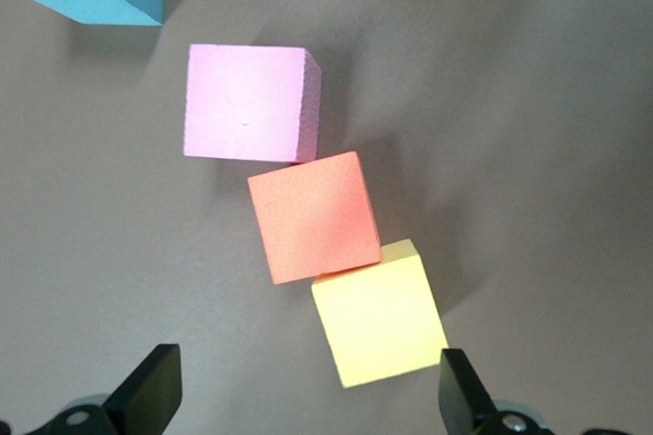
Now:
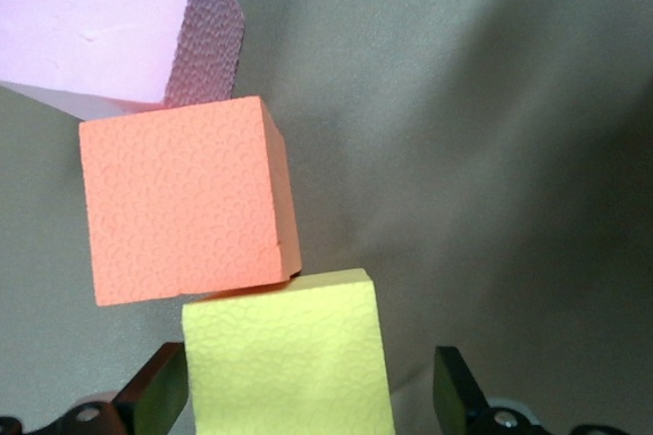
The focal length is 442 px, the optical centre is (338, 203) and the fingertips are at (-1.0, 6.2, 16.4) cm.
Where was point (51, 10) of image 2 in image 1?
[218, 108]
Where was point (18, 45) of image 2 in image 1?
[202, 133]
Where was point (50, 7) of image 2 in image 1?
[217, 106]
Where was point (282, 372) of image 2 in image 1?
[379, 312]
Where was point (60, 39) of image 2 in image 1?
[227, 126]
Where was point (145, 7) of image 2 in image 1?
[276, 100]
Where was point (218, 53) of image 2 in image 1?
[312, 109]
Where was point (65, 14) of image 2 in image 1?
[227, 110]
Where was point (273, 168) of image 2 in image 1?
[368, 194]
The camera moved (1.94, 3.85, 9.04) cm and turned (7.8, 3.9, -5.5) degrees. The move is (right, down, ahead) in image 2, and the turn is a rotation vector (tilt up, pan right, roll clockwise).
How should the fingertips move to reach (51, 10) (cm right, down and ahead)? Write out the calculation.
Match in image 1: (218, 108)
Lens distortion: small
Without the rotation = (218, 108) rotated by (-7.8, -3.9, 5.5) degrees = (195, 156)
Shift in y = 156 - 10 = 146 px
Pixels from centre = 156 - 203 = -47 px
Depth = (focal length * move down - pixels from centre * move ahead) / shift = (442 * 3.85 - (-47) * 9.04) / 146 = (1701.7 - (-424.88)) / 146 = 2126.58 / 146 = 14.6 cm
Right of the camera = (x - centre x) * depth / focal length = (51 - 338) * 14.6 / 442 = -9.5 cm
Down from the camera = (y - centre y) * depth / focal length = (10 - 203) * 14.6 / 442 = -6.4 cm
Offset = (right, down, depth) - fingertips = (-9.5, -6.4, 14.6) - (-1.0, 6.2, 16.4) = (-8.5, -12.6, -1.8) cm
Between the fingers? no
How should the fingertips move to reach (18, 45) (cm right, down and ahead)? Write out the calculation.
Match in image 1: (202, 133)
Lens distortion: small
Without the rotation = (202, 133) rotated by (-7.8, -3.9, 5.5) degrees = (175, 179)
Shift in x = 175 - 18 = 157 px
Pixels from centre = 175 - 338 = -163 px
Depth = (focal length * move right - pixels from centre * move ahead) / shift = (442 * 1.94 - (-163) * 9.04) / 157 = (857.48 - (-1473.52)) / 157 = 2331 / 157 = 14.8 cm
Right of the camera ~ -10.9 cm
Down from the camera ~ -5.3 cm
Offset = (right, down, depth) - fingertips = (-10.9, -5.3, 14.8) - (-1.0, 6.2, 16.4) = (-9.9, -11.5, -1.6) cm
Between the fingers? no
